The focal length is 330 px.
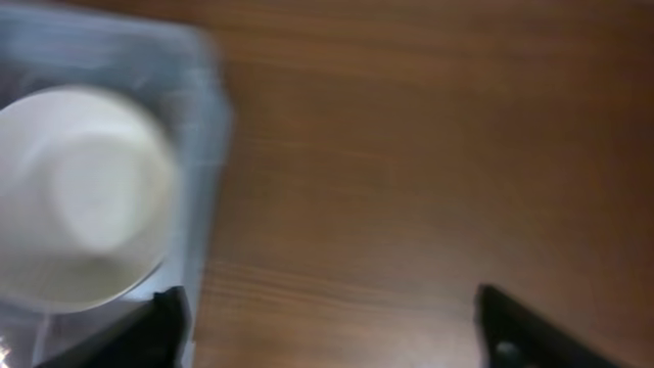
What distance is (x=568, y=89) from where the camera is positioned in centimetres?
38.8

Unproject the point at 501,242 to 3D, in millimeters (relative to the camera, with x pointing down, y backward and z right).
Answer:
(69, -380, 204)

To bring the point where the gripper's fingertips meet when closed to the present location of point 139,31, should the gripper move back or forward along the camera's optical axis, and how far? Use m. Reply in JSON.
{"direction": "forward", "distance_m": 0.160}

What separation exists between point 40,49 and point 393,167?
371 mm

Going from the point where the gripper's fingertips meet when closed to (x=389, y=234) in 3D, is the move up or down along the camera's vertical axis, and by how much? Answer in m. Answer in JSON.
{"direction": "down", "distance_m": 0.025}

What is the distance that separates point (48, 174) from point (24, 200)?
3.4 centimetres

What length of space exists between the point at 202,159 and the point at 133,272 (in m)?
0.134

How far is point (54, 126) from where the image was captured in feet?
1.104

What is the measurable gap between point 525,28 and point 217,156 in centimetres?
39.4

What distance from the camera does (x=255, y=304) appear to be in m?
0.377

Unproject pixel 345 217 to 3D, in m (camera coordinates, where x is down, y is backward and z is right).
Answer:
(0.040, -0.381, 0.025)

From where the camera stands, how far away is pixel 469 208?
38.1 centimetres

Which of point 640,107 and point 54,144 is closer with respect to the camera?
point 54,144

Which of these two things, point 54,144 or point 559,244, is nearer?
point 54,144

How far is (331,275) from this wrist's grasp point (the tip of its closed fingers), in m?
0.292

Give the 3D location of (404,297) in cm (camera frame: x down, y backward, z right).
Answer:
(13.1, -37.7, 9.1)

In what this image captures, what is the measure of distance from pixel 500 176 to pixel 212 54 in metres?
0.365

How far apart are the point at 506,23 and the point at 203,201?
16.26 inches

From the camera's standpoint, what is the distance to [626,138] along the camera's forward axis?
0.385m

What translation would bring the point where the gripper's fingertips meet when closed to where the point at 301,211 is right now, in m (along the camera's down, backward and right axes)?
(-0.002, -0.286, -0.025)

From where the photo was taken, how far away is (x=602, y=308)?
0.377 meters

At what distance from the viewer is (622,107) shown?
38.7 cm

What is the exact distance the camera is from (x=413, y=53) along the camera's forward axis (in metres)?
0.389

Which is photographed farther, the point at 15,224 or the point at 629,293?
the point at 629,293

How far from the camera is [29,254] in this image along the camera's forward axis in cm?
32.6
